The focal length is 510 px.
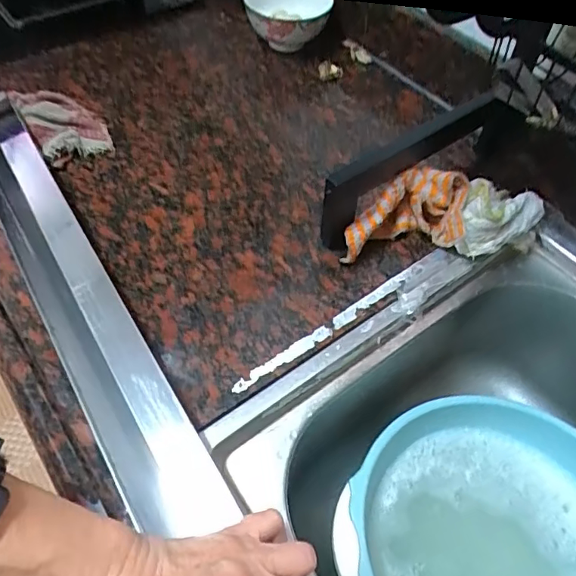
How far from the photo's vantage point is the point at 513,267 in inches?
20.70

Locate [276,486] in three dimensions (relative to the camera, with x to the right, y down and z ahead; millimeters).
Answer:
(-9, 152, 394)

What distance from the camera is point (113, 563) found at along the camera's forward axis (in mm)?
274

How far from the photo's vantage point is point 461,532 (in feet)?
1.599

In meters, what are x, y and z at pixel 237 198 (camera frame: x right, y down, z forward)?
(-0.053, -0.095, 0.543)

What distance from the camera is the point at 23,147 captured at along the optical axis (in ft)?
1.783

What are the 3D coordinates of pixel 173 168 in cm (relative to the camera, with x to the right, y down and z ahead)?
(-12.5, -13.1, 55.9)

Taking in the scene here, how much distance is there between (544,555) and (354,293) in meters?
0.301

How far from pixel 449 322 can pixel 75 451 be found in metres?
0.345

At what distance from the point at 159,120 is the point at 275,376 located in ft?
1.132

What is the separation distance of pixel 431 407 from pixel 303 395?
168mm

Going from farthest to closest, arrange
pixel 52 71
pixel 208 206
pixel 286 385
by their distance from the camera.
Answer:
pixel 52 71, pixel 208 206, pixel 286 385

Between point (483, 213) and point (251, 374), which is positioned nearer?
point (251, 374)

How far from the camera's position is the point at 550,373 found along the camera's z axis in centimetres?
61.7

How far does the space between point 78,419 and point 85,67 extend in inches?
17.67

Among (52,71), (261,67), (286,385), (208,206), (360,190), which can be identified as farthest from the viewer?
(261,67)

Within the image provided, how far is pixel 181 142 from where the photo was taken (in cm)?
55.9

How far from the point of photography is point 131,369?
41.0 centimetres

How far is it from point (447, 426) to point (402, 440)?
5.2cm

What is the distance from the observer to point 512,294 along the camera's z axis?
51.4cm

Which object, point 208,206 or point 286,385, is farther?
point 208,206

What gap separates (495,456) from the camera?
530 millimetres

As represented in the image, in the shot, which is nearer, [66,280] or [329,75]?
[66,280]
